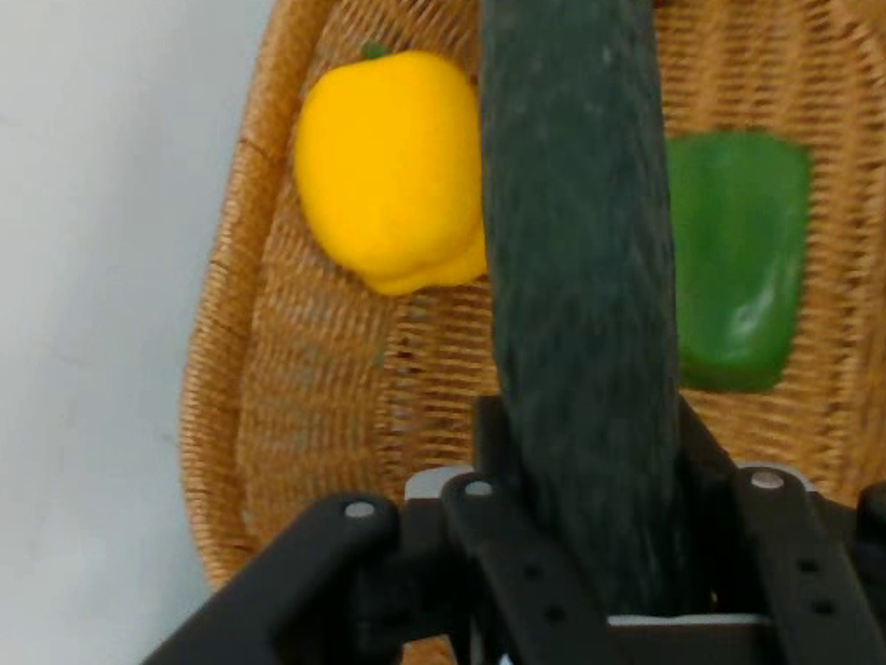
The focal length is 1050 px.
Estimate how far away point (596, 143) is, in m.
0.156
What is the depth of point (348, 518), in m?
0.142
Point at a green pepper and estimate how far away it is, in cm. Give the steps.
Location: (737, 183)
Opposite edges: (739, 132), (739, 389)
Size in the image = 389 - 132 = 257 px
True size ≈ 7.9 cm
Distance from the camera = focal length × true size / size in the image = 1050 × 7.9 / 257 = 32.3 cm
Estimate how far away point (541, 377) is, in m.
0.156
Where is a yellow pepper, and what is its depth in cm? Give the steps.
Location: (386, 131)
Opposite edges: (380, 57), (395, 293)
Size in the image = √((395 - 380)² + (293 - 57)²) = 236 px
True size ≈ 8.3 cm
Distance from the camera = focal length × true size / size in the image = 1050 × 8.3 / 236 = 36.9 cm
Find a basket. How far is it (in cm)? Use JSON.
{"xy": [822, 39], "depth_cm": 37.7}
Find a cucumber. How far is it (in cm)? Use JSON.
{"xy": [572, 105], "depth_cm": 15.7}
